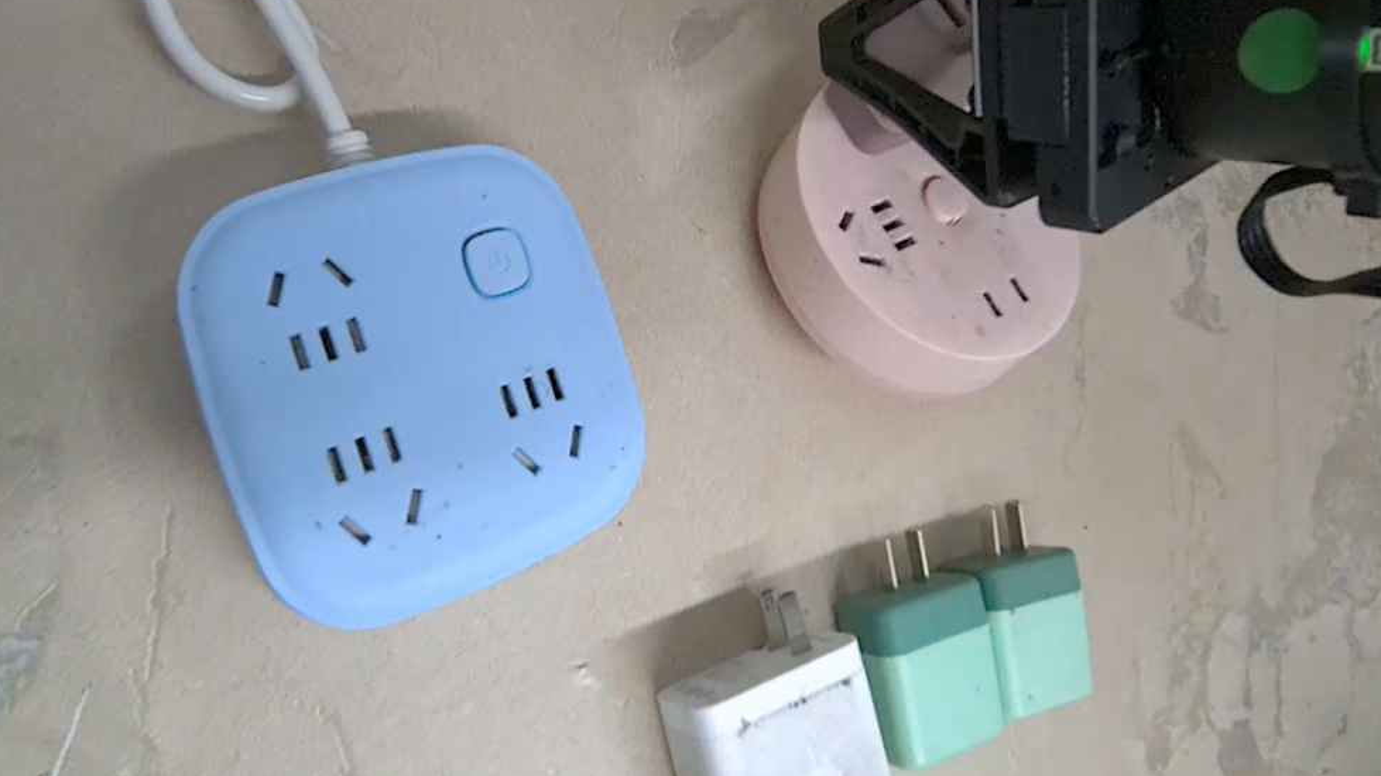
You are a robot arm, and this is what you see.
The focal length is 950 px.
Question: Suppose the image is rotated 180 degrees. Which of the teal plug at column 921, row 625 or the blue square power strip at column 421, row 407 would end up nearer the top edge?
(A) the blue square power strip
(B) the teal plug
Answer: (B)

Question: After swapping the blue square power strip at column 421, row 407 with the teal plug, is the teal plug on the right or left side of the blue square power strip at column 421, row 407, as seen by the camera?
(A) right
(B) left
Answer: (B)

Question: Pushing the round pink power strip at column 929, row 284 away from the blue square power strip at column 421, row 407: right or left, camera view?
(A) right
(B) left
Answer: (A)

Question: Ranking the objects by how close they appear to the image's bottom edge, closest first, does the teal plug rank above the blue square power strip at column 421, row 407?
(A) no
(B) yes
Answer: (B)

